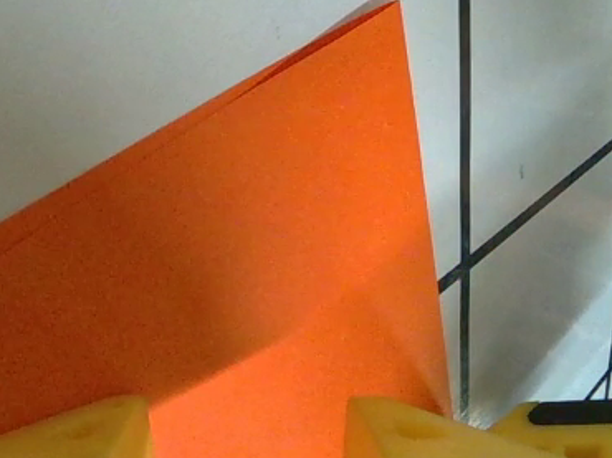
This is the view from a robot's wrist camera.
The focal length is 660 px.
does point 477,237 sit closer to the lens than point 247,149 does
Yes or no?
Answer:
no
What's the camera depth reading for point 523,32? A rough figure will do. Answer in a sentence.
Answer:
Its depth is about 14 cm.
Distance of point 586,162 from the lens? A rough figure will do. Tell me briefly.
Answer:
19 cm.
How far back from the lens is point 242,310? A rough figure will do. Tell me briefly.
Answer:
10 cm, roughly.
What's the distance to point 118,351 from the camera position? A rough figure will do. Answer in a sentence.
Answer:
Its depth is about 9 cm.
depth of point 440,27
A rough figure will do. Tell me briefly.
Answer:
Around 12 cm.
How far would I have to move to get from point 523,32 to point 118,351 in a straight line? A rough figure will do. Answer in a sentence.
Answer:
They're about 11 cm apart.
